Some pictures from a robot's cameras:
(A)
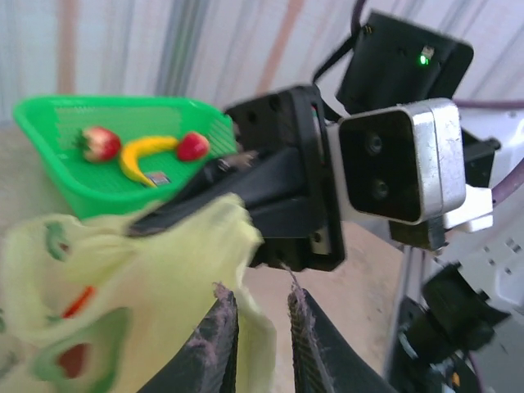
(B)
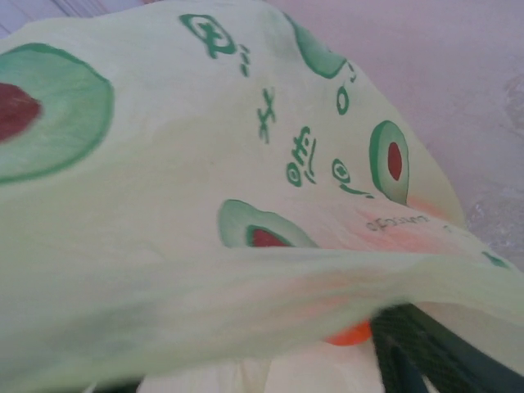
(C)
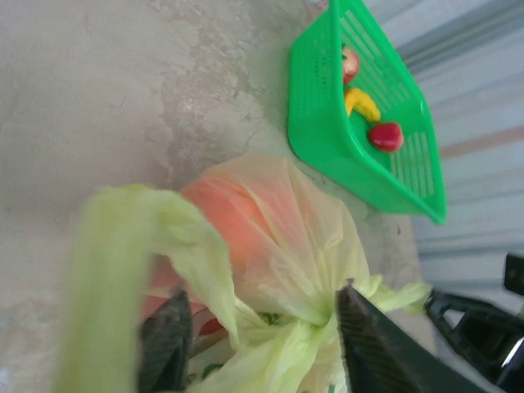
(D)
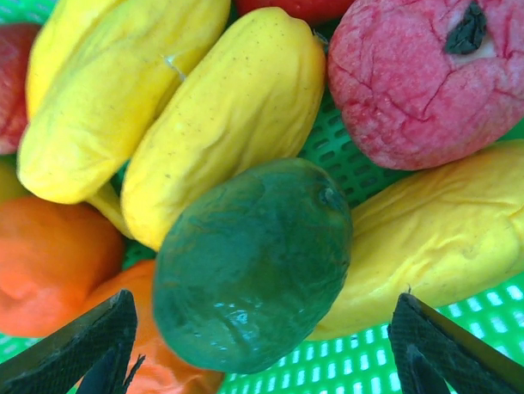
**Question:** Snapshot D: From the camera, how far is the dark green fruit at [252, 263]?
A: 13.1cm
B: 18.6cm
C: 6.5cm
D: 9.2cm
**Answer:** D

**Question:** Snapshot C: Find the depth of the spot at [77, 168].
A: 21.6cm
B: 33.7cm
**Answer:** A

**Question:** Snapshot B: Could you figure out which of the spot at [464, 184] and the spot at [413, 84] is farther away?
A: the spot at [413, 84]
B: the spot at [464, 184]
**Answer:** A

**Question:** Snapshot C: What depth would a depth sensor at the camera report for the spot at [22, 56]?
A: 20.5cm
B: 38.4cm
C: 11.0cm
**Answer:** A

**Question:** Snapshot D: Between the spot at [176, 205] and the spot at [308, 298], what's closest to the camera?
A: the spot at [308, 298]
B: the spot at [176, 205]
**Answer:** A

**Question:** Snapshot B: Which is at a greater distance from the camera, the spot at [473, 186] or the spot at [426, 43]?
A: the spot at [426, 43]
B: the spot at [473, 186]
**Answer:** A

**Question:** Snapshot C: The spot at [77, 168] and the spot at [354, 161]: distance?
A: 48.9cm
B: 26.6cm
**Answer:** B

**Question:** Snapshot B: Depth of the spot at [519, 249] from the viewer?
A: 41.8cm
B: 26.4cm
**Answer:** B

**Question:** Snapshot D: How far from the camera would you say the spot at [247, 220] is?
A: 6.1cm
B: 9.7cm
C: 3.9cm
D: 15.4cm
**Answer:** B

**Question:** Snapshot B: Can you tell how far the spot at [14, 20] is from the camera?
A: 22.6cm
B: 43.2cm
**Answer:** B

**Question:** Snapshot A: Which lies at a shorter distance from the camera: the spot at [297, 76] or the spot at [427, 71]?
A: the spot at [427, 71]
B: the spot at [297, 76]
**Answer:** A

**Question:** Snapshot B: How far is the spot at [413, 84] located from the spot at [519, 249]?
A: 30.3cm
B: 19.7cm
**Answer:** B

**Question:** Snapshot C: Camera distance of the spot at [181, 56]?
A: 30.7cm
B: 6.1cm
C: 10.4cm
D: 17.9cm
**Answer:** A

